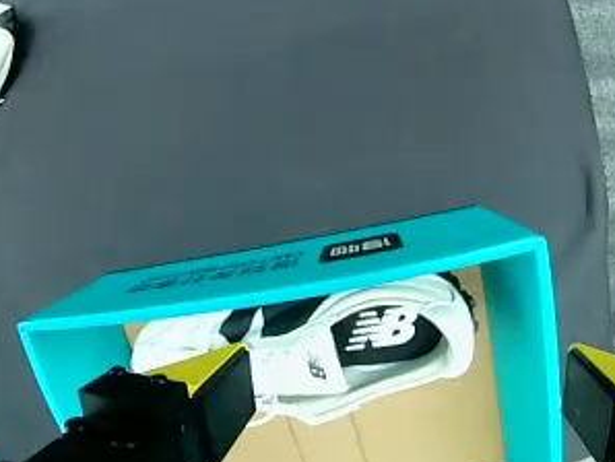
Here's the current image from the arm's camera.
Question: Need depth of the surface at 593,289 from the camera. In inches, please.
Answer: 14.0 in

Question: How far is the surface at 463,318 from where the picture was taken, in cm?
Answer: 26.8 cm

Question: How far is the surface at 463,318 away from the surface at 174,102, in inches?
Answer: 11.8 in

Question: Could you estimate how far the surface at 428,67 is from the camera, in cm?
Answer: 34.0 cm

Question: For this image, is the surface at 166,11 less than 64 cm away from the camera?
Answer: yes

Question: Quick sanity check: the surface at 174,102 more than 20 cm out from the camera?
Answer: yes

